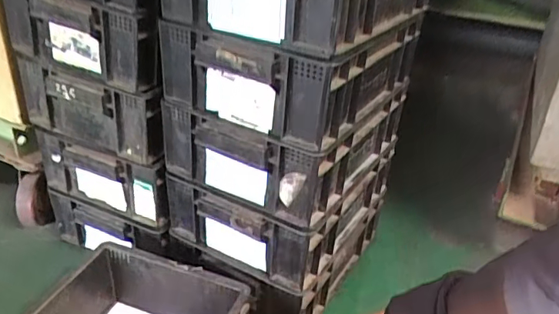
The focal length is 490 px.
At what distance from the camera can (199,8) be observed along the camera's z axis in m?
0.555

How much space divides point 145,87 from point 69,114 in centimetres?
16.5

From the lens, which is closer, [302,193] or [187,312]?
[302,193]

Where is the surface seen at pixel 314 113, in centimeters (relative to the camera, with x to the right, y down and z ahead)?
(4.3, -5.3, 60.3)

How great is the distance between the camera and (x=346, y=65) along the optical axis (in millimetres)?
554

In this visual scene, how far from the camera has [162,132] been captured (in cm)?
69.2

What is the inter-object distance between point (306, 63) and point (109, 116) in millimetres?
320

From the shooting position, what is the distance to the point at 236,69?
567 mm

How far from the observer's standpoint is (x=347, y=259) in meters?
0.876

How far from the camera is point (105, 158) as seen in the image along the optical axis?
74.7 cm

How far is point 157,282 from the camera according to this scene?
2.403 ft

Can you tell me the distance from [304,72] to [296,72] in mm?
11

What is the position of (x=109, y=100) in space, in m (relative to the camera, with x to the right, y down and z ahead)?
(-0.239, -0.080, 0.695)

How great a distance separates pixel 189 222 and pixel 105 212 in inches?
6.32

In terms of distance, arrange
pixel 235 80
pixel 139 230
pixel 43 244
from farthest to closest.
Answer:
pixel 43 244 > pixel 139 230 > pixel 235 80

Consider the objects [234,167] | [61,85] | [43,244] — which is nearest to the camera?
[234,167]

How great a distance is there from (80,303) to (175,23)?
41.4 cm

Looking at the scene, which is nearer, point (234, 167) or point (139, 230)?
point (234, 167)

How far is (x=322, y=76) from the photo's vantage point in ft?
1.776

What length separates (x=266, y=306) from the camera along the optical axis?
2.400 feet

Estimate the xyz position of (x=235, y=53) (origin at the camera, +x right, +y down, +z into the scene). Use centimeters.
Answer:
(-4.9, -11.7, 56.0)

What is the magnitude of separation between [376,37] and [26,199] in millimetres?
685
